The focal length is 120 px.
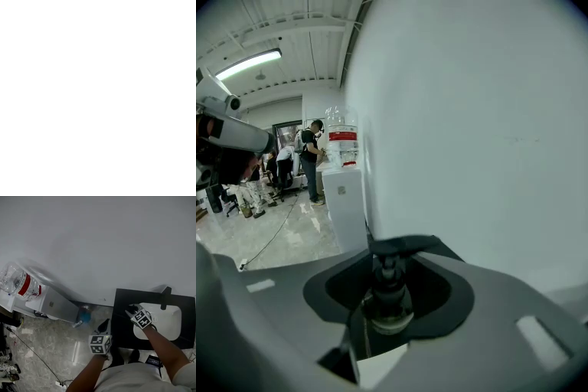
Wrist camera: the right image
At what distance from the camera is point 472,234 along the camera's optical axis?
227 mm

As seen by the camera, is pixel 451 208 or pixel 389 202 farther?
pixel 389 202

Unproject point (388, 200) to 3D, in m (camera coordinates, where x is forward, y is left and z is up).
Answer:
(0.647, 0.020, -0.028)

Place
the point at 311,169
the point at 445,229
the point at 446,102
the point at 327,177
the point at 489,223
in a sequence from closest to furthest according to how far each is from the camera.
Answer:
the point at 489,223 → the point at 446,102 → the point at 445,229 → the point at 327,177 → the point at 311,169

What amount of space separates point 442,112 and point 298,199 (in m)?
2.75

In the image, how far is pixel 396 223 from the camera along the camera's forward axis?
2.001ft

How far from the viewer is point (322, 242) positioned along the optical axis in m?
1.17

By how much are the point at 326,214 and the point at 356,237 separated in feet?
3.24

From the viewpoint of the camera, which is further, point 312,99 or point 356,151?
point 312,99

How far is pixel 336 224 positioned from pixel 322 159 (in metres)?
1.56

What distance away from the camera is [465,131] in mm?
197

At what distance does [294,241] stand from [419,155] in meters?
1.60

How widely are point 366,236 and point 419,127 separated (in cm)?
98.4

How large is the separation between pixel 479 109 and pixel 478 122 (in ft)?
0.09

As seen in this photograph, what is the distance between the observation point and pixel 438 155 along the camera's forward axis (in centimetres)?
28.2

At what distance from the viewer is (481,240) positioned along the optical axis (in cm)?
20.8

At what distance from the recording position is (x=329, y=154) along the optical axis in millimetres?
807

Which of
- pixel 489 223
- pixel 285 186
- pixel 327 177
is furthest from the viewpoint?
pixel 285 186

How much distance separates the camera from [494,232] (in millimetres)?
180

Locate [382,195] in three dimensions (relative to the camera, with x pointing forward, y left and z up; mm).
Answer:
(725, 61, 2)

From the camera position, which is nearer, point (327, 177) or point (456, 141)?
point (456, 141)

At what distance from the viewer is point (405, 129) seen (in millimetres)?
382

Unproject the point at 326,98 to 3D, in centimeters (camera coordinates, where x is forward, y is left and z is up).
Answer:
(228.4, 175.5, 260.1)
